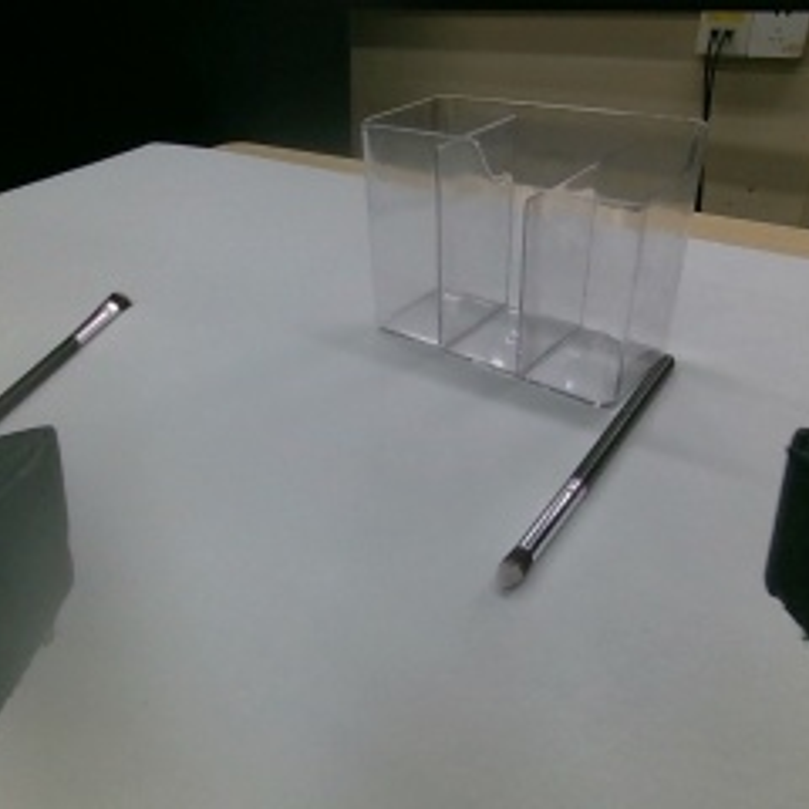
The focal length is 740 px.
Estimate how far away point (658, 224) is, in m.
0.262
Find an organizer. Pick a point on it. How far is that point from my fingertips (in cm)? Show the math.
Where the fingertips would meet: pixel (407, 445), depth: about 11.2 cm
Organizer: pixel (527, 193), depth: about 27.2 cm
Forward = object depth - fingertip depth = 27.2 - 11.2 = 16.0 cm
Right of the fingertips: about 5.8 cm
Down from the fingertips: about -8.4 cm
Straight-line distance = sqrt(forward^2 + right^2 + down^2) = sqrt(16.0^2 + 5.8^2 + (-8.4)^2) = 19.0 cm
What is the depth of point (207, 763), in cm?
18.4
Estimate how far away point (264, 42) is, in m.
1.220
